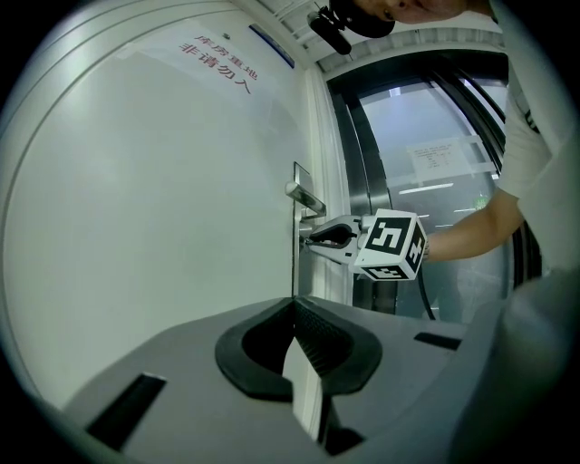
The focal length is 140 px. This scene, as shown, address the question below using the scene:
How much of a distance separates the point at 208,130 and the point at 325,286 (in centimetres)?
39.6

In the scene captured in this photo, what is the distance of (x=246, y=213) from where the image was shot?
20.2 centimetres

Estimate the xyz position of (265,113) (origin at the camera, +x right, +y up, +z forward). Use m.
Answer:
(-0.057, 0.263, 0.247)

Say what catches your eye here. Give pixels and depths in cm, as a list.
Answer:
- flat white door (163, 227): 11.3 cm

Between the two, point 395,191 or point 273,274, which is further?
point 395,191

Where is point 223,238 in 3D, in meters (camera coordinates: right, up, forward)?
(-0.088, -0.010, 0.169)

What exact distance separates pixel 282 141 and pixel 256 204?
0.600 ft

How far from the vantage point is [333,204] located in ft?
1.269

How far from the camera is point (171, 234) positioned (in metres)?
0.120

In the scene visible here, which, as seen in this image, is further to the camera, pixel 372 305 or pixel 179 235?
pixel 372 305

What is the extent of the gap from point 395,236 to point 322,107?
63.3 cm

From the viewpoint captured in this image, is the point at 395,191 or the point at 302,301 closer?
the point at 302,301

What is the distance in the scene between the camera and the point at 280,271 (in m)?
0.247

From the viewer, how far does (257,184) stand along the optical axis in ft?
0.735

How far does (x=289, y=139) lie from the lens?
0.311 meters

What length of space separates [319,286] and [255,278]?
0.189m

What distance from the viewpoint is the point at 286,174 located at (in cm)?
29.0

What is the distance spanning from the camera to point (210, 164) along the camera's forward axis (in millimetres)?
159
